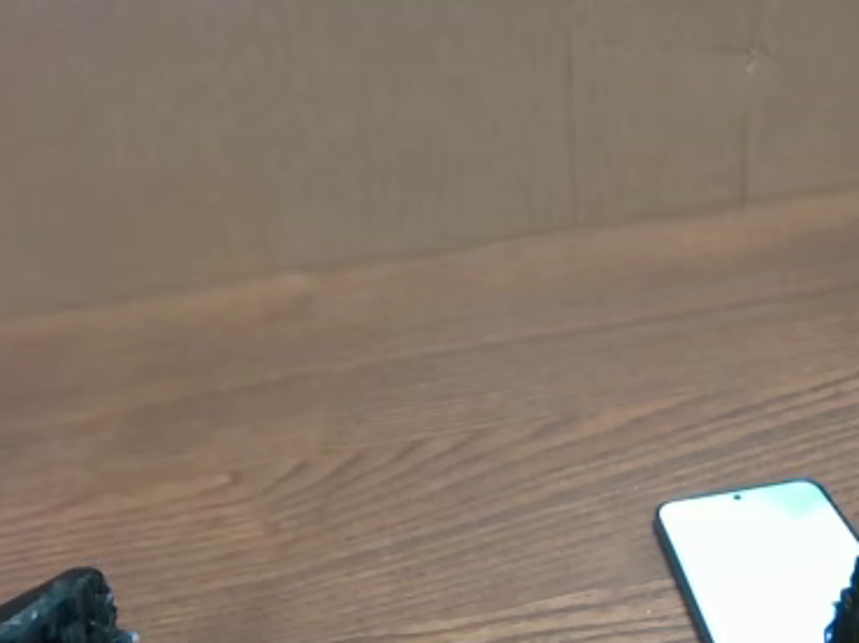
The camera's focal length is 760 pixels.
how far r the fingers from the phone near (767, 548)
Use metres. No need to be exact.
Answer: 0.24 metres
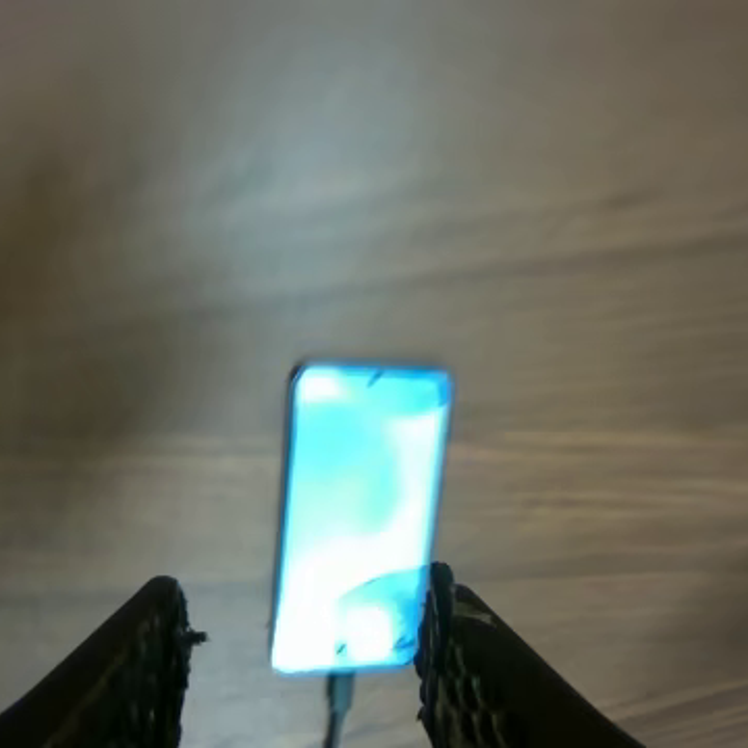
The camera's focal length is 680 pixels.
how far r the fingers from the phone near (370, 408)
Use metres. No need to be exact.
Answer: 0.22 metres
